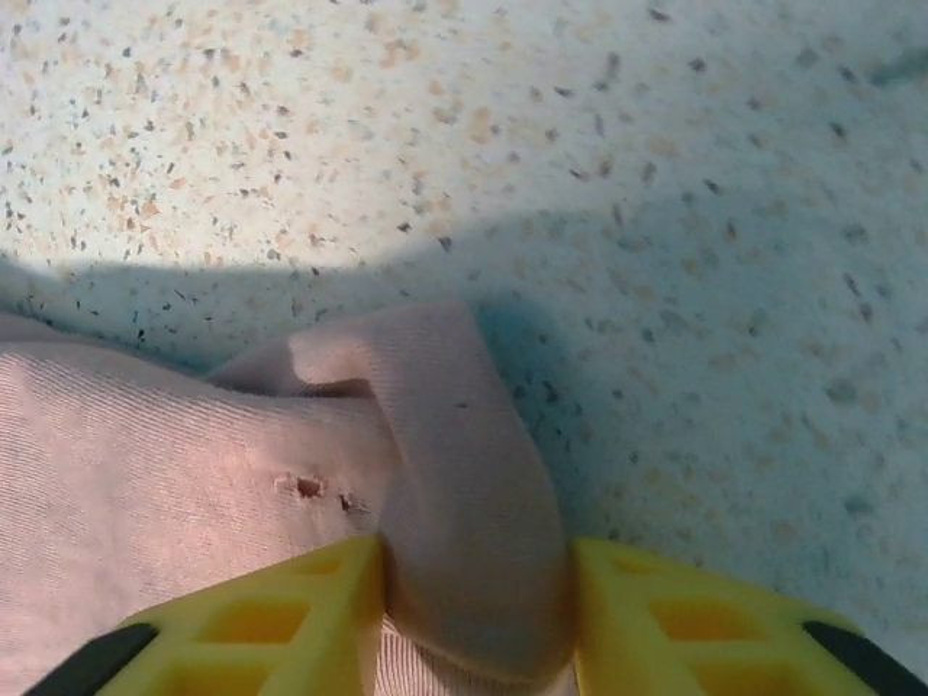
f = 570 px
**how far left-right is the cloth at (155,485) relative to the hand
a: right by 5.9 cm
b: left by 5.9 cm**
b

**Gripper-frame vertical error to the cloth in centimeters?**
up by 0.5 cm

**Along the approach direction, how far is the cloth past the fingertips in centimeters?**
1.4 cm

